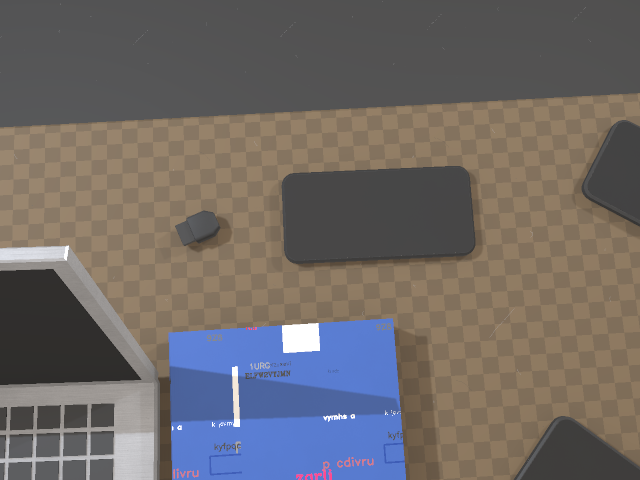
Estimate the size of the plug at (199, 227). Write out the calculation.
Physical span ≈ 3.0 cm
Edge pixels: (179, 236), (216, 220)
Span in the image = sqrt((216 - 179)^2 + (236 - 220)^2) = 40 px
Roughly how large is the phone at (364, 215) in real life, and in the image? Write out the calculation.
Physical span ≈ 14.3 cm
Edge pixels: (283, 219), (472, 210)
Span in the image = sqrt((472 - 283)^2 + (219 - 210)^2) = 189 px
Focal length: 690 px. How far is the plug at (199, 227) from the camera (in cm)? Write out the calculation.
Distance from the camera = focal length * physical span / span in the image = 690 * 3.0 / 40 = 51.8 cm
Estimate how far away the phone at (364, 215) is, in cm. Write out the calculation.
Distance from the camera = focal length * physical span / span in the image = 690 * 14.3 / 189 = 52.2 cm
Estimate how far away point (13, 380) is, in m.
0.478
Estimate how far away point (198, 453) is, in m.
0.472
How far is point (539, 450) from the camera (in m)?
0.492
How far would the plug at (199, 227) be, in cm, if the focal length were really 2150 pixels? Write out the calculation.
Distance from the camera = focal length * physical span / span in the image = 2150 * 3.0 / 40 = 161.2 cm
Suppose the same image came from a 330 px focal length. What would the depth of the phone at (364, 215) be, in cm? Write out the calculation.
Distance from the camera = focal length * physical span / span in the image = 330 * 14.3 / 189 = 25.0 cm
